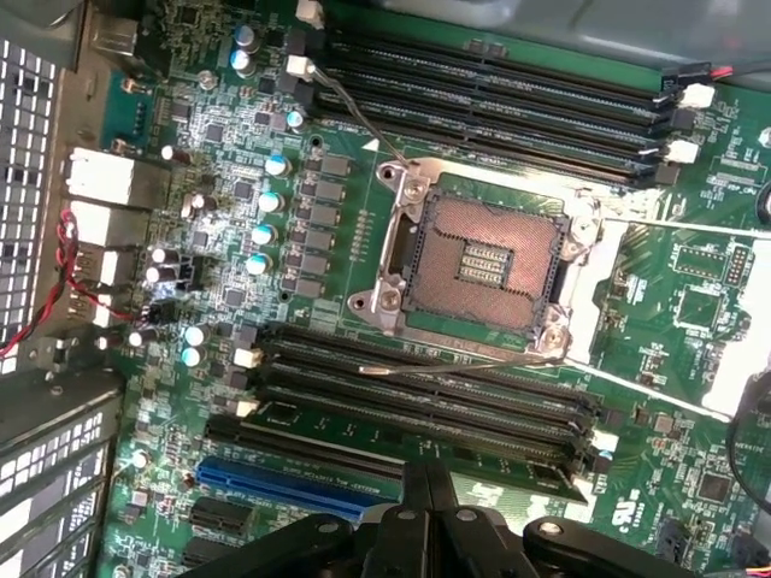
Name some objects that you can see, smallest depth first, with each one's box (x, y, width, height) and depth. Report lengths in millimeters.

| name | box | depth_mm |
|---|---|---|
| red and black wire | [711, 60, 60, 21] | 175 |
| red and black wire | [0, 210, 133, 149] | 183 |
| green computer motherboard | [99, 0, 672, 578] | 198 |

